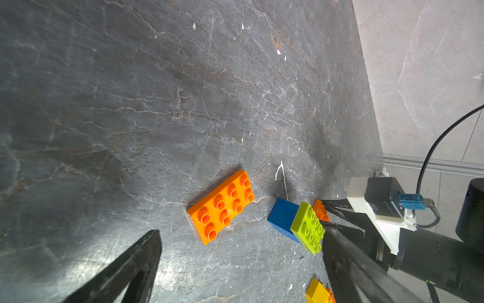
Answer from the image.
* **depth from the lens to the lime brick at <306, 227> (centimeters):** 18
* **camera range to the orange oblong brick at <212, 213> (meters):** 0.14
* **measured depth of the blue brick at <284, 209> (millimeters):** 209
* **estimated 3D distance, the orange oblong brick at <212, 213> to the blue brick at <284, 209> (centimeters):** 10
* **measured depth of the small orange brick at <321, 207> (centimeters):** 30
